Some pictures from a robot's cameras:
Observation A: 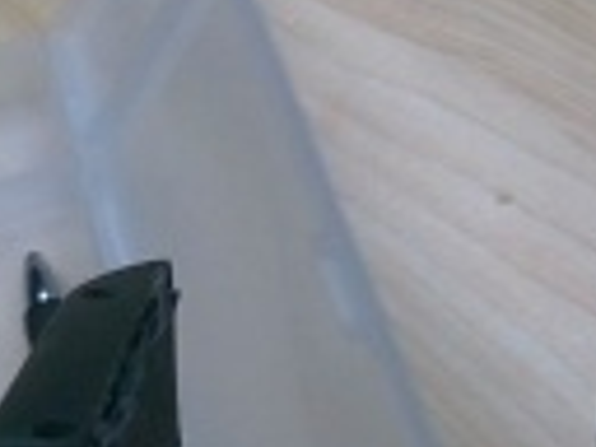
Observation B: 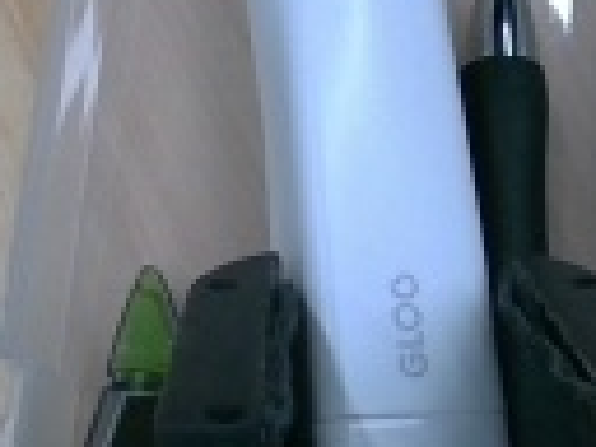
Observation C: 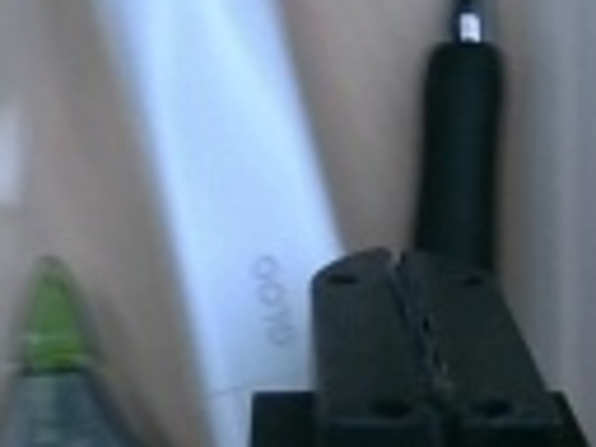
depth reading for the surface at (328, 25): 0.15m.
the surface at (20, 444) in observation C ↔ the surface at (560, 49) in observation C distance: 0.09m.
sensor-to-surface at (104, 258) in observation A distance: 0.25m.
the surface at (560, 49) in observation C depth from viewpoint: 0.15m.
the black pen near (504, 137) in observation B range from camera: 0.11m.
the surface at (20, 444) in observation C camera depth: 0.13m.
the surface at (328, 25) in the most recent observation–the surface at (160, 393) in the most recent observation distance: 0.06m.
